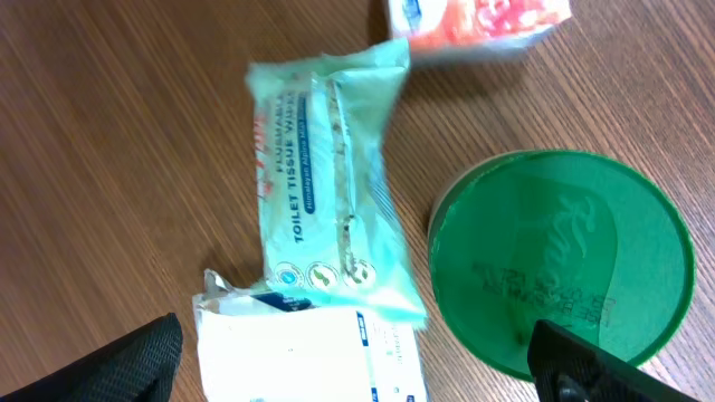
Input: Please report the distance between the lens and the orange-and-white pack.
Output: 155 millimetres.
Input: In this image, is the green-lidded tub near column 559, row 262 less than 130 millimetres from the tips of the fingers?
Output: Yes.
